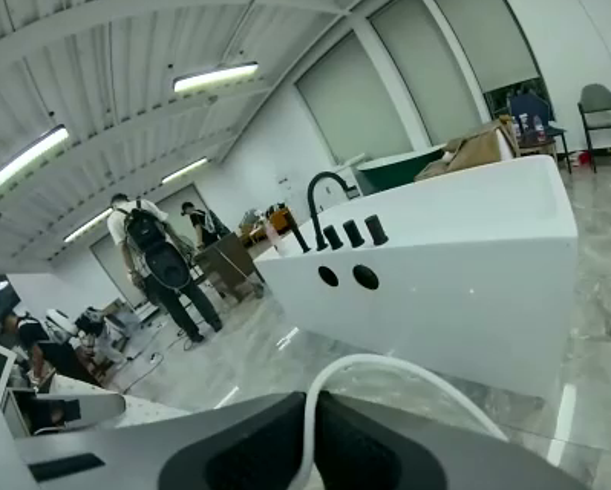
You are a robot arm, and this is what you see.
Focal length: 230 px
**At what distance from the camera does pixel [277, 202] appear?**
About 6256 mm

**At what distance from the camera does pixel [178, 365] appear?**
About 2006 mm

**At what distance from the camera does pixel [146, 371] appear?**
About 2269 mm

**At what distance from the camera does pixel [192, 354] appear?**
About 2060 mm

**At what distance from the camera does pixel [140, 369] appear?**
About 2418 mm

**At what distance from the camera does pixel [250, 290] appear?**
About 2957 mm

